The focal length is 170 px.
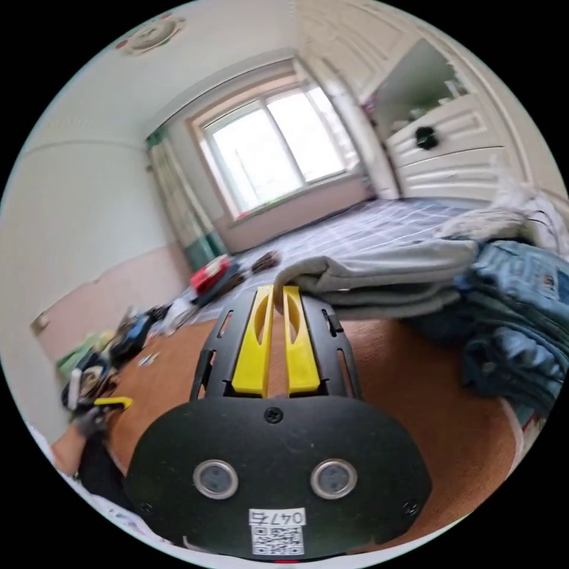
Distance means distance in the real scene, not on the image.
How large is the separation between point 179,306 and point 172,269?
1202 mm

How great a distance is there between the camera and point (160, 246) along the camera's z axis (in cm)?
157.4

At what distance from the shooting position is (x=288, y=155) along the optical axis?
1.755 m

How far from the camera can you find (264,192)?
201.4cm

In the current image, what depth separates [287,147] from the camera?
1697 millimetres

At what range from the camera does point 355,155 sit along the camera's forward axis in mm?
1363

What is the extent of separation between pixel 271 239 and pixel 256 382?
212.8 cm

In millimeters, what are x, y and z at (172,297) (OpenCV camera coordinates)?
(-1231, 71, 1592)

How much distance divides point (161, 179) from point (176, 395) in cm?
254.6

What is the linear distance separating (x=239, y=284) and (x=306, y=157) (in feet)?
6.405

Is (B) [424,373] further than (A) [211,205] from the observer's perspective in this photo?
No

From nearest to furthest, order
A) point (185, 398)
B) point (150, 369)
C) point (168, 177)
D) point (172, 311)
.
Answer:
point (185, 398)
point (150, 369)
point (172, 311)
point (168, 177)

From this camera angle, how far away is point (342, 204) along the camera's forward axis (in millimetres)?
1787

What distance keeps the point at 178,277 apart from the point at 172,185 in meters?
1.223

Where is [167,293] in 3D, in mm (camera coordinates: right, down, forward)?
(-1262, 32, 1534)

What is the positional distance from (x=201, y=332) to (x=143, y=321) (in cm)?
58.1

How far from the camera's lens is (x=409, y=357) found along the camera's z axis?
19.8 centimetres

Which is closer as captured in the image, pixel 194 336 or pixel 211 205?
pixel 194 336

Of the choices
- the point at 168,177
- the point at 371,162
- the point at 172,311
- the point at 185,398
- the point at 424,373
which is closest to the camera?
the point at 424,373

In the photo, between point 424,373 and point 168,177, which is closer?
point 424,373

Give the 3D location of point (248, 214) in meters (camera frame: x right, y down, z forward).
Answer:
(-0.462, -0.960, 1.955)

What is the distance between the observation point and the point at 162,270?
5.069 ft

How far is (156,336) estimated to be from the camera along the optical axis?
718 millimetres
